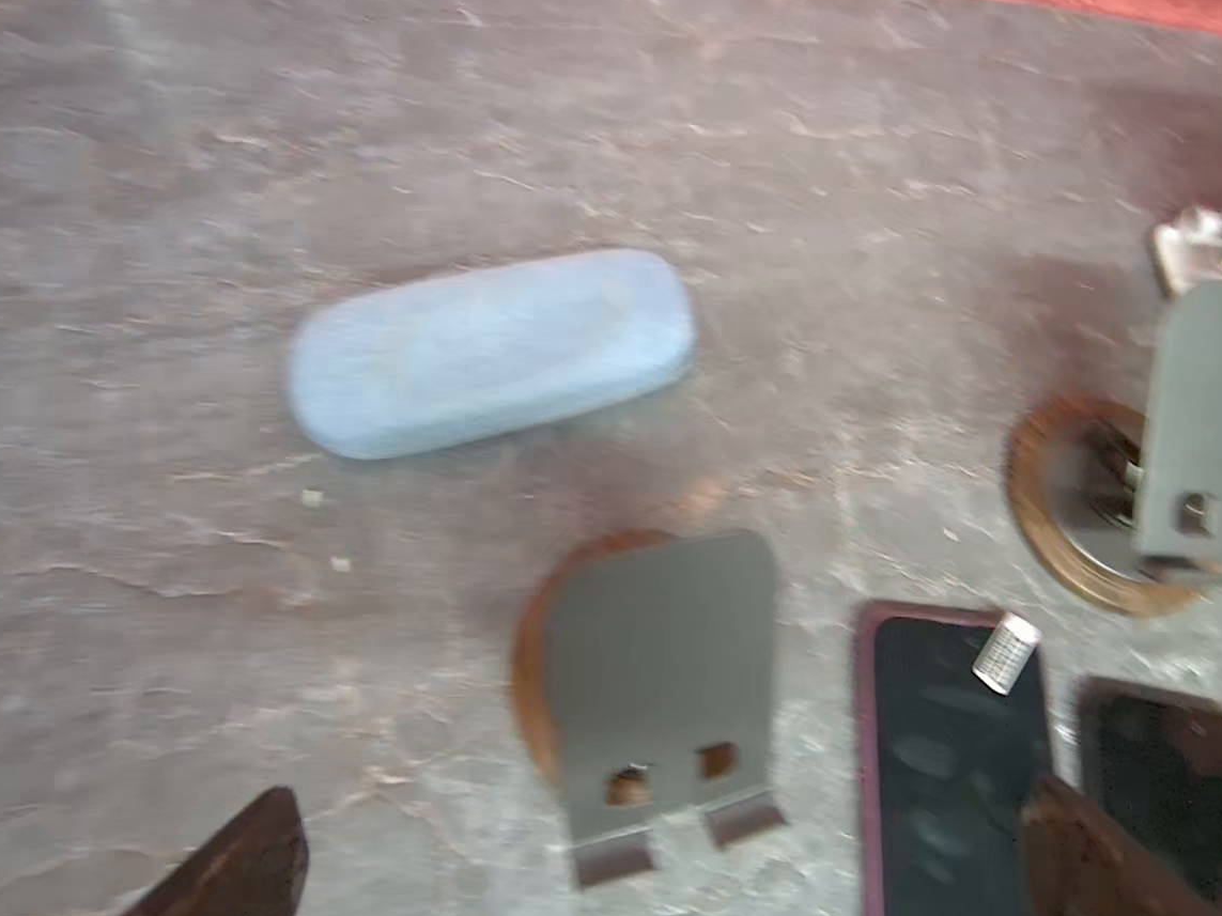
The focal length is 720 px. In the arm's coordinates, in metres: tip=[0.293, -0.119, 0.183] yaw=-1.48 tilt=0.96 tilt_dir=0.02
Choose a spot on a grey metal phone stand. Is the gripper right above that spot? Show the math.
Grey metal phone stand: pixel (645, 653)
Where the gripper would land: (607, 826)
Offset right in the image ≈ 0.008 m
Offset up in the image ≈ 0.039 m
Image right, in the arm's axes = (cos(yaw), sin(yaw)) = (cos(-1.48), sin(-1.48)) = (0.091, -0.996)
Image up, in the arm's axes = (-sin(yaw), cos(yaw)) = (0.996, 0.091)
Move = offset right · image right + offset up · image up = 0.008 · (0.091, -0.996) + 0.039 · (0.996, 0.091) = (0.040, -0.004) m
New position = tip + move = (0.293, -0.119) + (0.040, -0.004) = (0.333, -0.123) m
Length of the move = √(0.040² + (-0.004)²) = 0.040 m
Lined up (within 0.02 m)? 0.040 ≥ 0.02, so no
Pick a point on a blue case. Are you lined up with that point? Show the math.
Blue case: pixel (431, 365)
Where the gripper would land: (607, 826)
Offset right in the image ≈ -0.072 m
Offset up in the image ≈ 0.149 m
Image right, in the arm's axes = (cos(yaw), sin(yaw)) = (cos(-1.48), sin(-1.48)) = (0.091, -0.996)
Image up, in the arm's axes = (-sin(yaw), cos(yaw)) = (0.996, 0.091)
Move = offset right · image right + offset up · image up = -0.072 · (0.091, -0.996) + 0.149 · (0.996, 0.091) = (0.142, 0.085) m
New position = tip + move = (0.293, -0.119) + (0.142, 0.085) = (0.435, -0.034) m
Length of the move = √(0.142² + 0.085²) = 0.165 m
Lined up (within 0.02 m)? 0.165 ≥ 0.02, so no
